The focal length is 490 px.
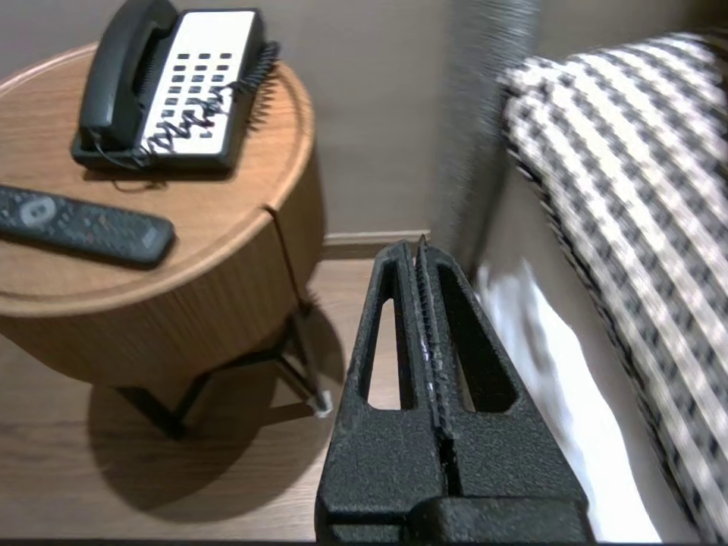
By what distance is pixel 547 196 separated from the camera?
376mm

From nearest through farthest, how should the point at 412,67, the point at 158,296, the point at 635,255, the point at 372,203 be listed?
the point at 635,255, the point at 158,296, the point at 412,67, the point at 372,203

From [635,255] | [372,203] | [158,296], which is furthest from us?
[372,203]

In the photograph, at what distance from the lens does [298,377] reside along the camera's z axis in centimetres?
91.4

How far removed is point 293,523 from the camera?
0.81 meters

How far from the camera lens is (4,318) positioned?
39.7 centimetres

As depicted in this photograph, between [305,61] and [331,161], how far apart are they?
7.78 inches

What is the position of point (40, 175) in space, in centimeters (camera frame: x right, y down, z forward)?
(-32.6, -9.8, 48.7)

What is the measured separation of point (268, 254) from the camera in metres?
0.47

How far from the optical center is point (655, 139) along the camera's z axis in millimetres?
330

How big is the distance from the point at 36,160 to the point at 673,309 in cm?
57.8

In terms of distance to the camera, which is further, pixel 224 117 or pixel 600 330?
pixel 224 117

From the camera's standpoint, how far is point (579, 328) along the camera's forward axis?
0.37 metres

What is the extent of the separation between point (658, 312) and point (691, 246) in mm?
45

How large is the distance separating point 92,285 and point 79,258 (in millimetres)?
35

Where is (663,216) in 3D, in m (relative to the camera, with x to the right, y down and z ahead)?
(0.187, -0.035, 0.304)

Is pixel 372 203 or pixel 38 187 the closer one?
pixel 38 187

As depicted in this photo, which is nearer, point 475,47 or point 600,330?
point 600,330

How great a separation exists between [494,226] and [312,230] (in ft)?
0.68

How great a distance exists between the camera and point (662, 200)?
1.012 ft

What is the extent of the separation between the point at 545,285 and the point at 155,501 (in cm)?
77.5

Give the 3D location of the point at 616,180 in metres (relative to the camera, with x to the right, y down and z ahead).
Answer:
(0.172, -0.063, 0.331)

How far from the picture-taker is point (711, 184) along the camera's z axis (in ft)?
0.98
